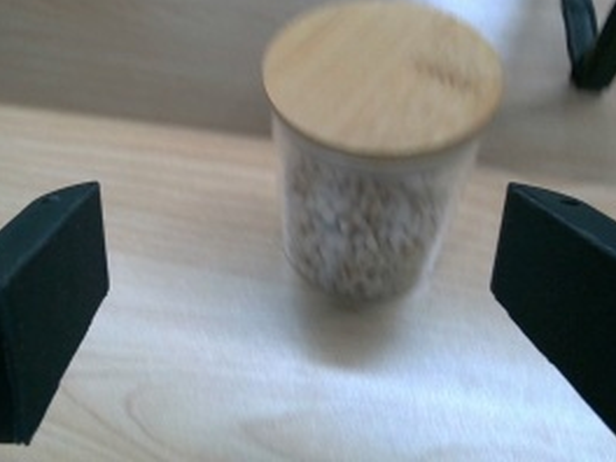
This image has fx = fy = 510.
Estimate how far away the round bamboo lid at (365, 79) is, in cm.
14.0
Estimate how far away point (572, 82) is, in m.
0.255
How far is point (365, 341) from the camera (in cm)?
18.1
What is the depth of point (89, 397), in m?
0.177
